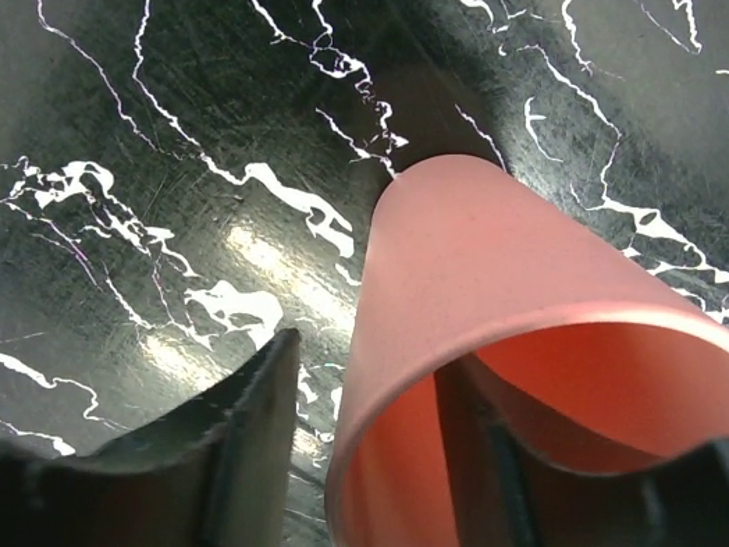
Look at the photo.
> Can you tell how far the spot at pixel (78, 260) is from the camera? Report lengths in mm. Reply in plain English.
That's 214mm.
> the camera and the spot at pixel (267, 419) less than 50mm apart?
No.
> Could you tell me how far apart the spot at pixel (78, 260) and the spot at pixel (227, 53) really are? Report lengths in mm. Reply in plain English.
Straight line: 101mm.
> Need the farther of the spot at pixel (671, 480) and the spot at pixel (24, 411) from the camera. Reply in plain English.
The spot at pixel (24, 411).
